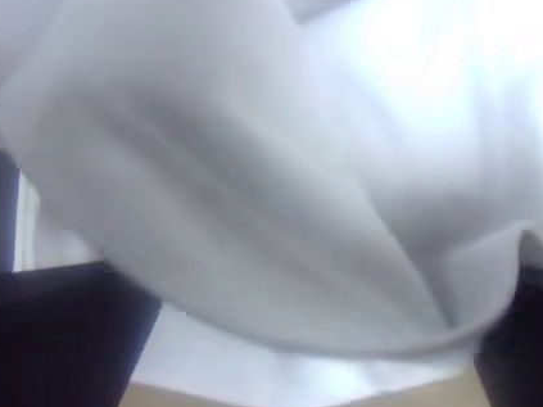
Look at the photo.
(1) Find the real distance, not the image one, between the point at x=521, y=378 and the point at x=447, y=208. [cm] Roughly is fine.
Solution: In the real scene, the point at x=521, y=378 and the point at x=447, y=208 are separated by 5 cm, point to point.
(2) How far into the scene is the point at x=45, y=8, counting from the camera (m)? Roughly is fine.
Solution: In camera coordinates, the point at x=45, y=8 has a depth of 0.75 m.
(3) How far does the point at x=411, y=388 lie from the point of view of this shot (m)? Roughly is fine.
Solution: Along the camera's viewing axis, the point at x=411, y=388 is 0.12 m out.
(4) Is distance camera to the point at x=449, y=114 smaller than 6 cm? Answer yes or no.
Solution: No
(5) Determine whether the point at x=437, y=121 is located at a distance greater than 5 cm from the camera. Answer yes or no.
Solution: Yes
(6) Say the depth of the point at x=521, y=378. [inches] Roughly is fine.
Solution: The camera is separated from the point at x=521, y=378 by 3 in.
